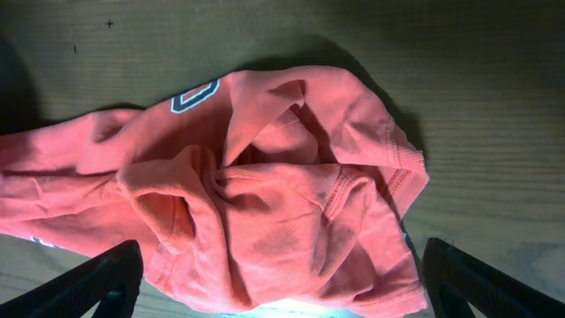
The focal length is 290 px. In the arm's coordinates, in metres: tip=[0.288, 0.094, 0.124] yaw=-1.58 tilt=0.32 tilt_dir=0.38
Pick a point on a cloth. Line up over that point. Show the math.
Cloth: at (258, 177)
Going straight down, the gripper lands at: (297, 195)
Offset right in the image ~ -0.024 m
Offset up in the image ~ 0.011 m
Image right, in the arm's axes = (cos(yaw), sin(yaw)) = (cos(-1.58), sin(-1.58)) = (-0.009, -1.000)
Image up, in the arm's axes = (-sin(yaw), cos(yaw)) = (1.000, -0.009)
Move = offset right * image right + offset up * image up = -0.024 * (-0.009, -1.000) + 0.011 * (1.000, -0.009) = (0.011, 0.024) m
Target = tip + move = (0.288, 0.094) + (0.011, 0.024) = (0.299, 0.118) m
Length of the move = sqrt(0.011**2 + 0.024**2) = 0.026 m
Lined up already (within 0.02 m)? 0.026 >= 0.02, so no
